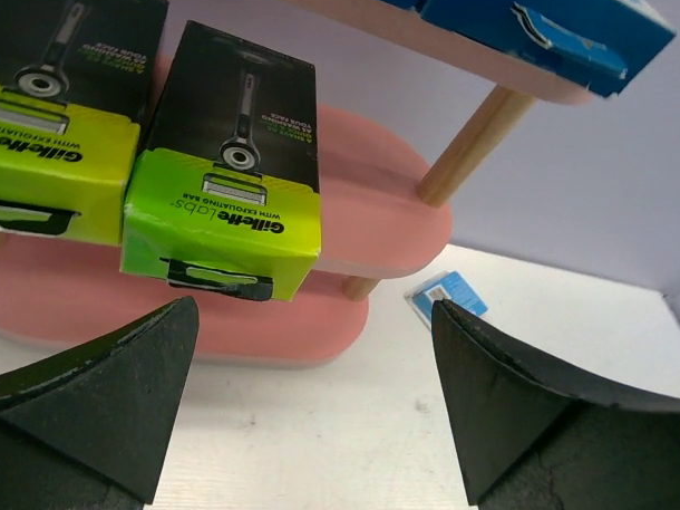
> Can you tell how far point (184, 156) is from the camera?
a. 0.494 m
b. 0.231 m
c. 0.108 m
b. 0.231 m
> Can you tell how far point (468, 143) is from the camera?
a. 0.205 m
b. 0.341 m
b. 0.341 m
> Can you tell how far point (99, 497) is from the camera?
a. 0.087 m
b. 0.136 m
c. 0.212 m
a. 0.087 m
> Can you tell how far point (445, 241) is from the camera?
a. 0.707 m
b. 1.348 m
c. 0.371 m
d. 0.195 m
c. 0.371 m
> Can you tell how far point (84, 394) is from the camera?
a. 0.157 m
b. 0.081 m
b. 0.081 m
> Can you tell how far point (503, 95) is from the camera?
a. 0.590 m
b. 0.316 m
b. 0.316 m
